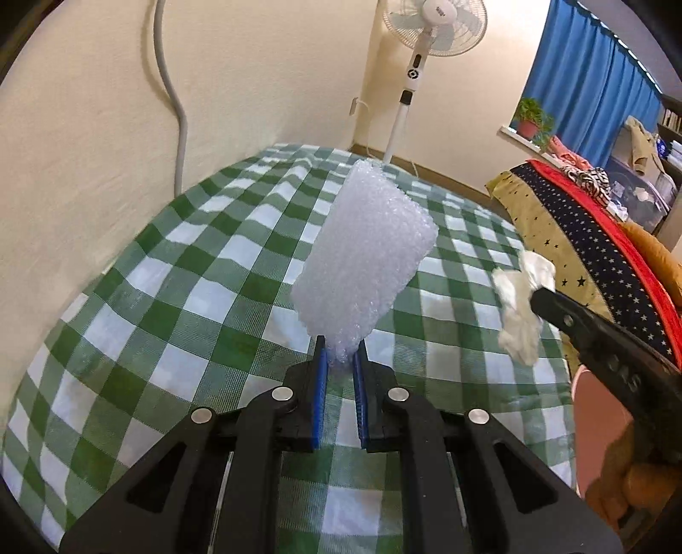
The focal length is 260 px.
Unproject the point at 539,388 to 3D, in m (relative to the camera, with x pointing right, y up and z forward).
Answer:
(0.183, -0.102, 0.176)

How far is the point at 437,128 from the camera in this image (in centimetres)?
115.7

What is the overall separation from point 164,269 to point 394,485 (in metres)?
0.221

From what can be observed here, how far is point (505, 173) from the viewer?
0.880m

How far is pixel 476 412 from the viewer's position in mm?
60

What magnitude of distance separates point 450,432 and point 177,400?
0.145 meters

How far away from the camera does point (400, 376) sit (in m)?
0.173

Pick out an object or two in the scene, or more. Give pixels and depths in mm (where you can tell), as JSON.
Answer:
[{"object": "tissue", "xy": [518, 307], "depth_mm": 150}, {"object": "green checked tablecloth", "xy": [171, 298], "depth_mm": 161}, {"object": "grey cable", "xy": [169, 85]}]

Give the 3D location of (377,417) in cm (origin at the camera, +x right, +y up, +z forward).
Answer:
(1.0, -4.0, 6.8)

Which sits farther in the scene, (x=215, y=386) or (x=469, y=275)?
(x=469, y=275)

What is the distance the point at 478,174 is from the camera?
1.278m

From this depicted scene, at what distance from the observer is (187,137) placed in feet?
0.710

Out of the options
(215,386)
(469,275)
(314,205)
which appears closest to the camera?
(215,386)

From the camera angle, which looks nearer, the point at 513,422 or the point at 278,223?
the point at 513,422

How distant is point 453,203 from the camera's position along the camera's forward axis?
0.385 m

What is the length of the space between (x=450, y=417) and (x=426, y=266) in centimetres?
21.2

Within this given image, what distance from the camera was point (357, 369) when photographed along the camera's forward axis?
0.302 feet

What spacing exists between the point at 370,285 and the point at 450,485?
0.066 meters
